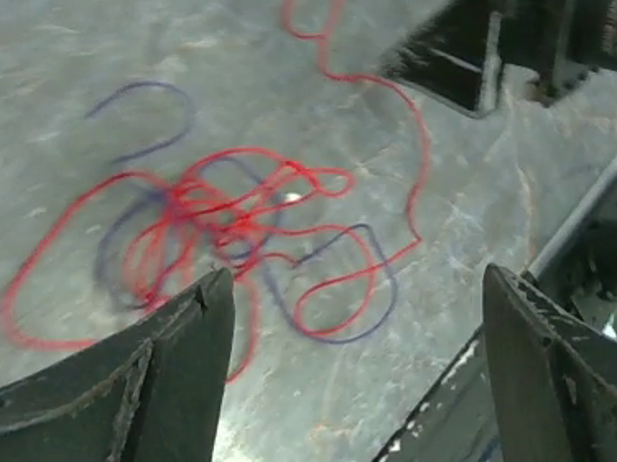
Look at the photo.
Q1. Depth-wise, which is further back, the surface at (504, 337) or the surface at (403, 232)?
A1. the surface at (403, 232)

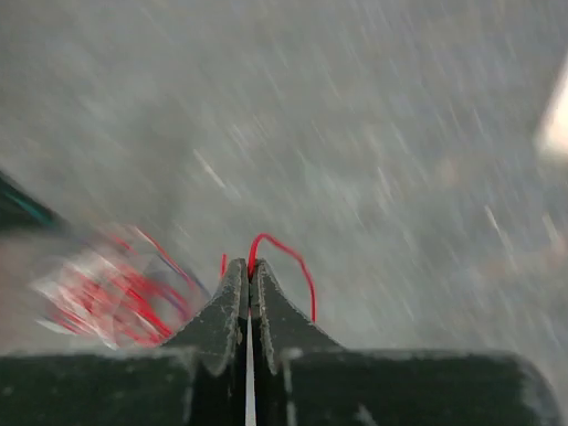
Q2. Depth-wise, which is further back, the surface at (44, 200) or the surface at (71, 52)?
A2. the surface at (71, 52)

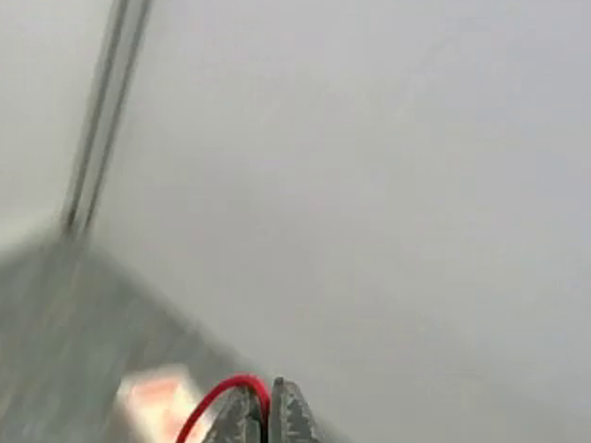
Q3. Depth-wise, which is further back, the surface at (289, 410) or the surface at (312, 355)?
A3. the surface at (312, 355)

